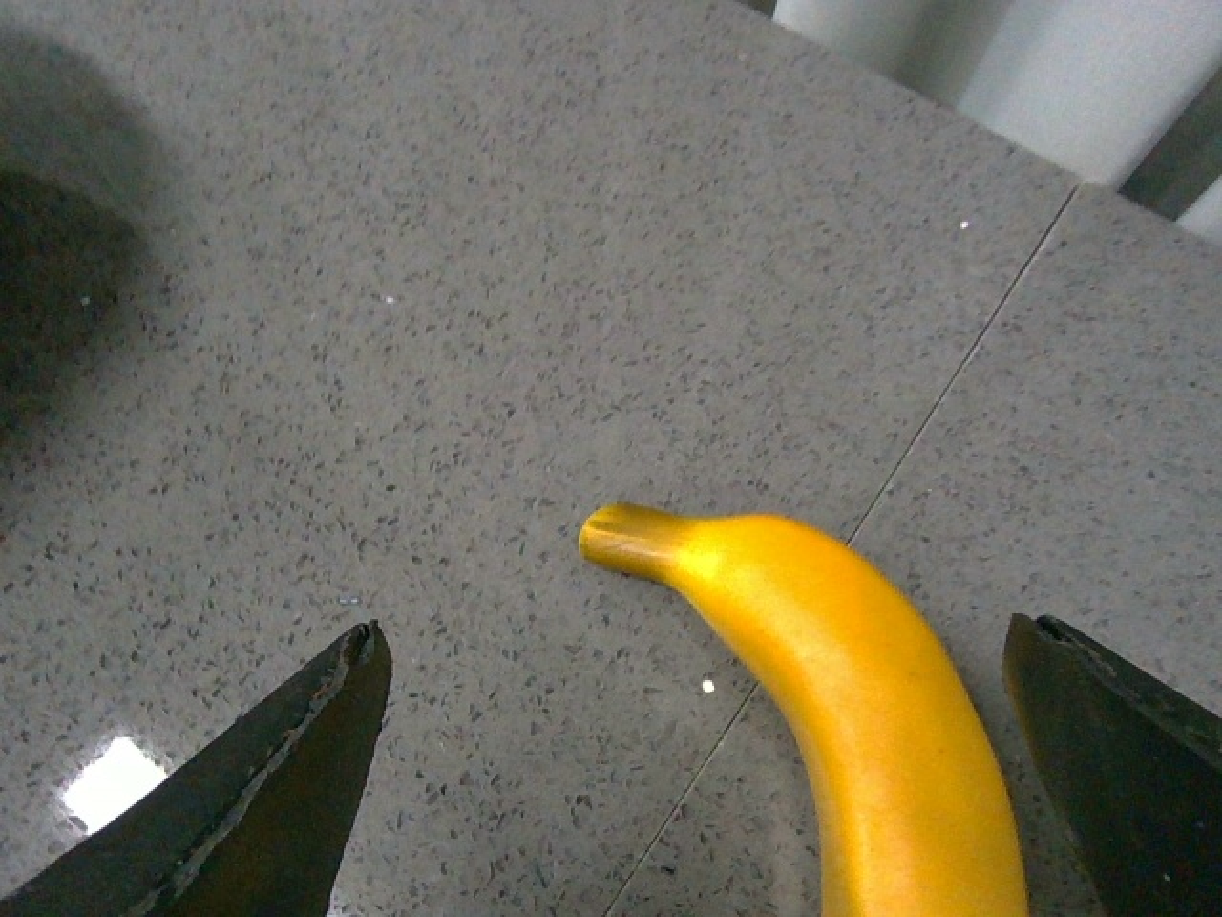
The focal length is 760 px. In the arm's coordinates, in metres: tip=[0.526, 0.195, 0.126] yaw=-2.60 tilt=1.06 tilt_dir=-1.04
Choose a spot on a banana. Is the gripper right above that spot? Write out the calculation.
Banana: pixel (919, 839)
Where the gripper would land: (631, 760)
Error right in the image: about 0.052 m
Error up in the image: about -0.018 m
Image right, in the arm's axes = (cos(yaw), sin(yaw)) = (cos(-2.60), sin(-2.60)) = (-0.857, -0.516)
Image up, in the arm's axes = (-sin(yaw), cos(yaw)) = (0.516, -0.857)
Move = error right * image right + error up * image up = 0.052 * (-0.857, -0.516) + (-0.018) * (0.516, -0.857) = (-0.054, -0.011) m
New position = tip + move = (0.526, 0.195) + (-0.054, -0.011) = (0.472, 0.184) m
Distance to move = sqrt((-0.054)^2 + (-0.011)^2) = 0.055 m
Lined up (within 0.02 m)? 0.055 >= 0.02, so no
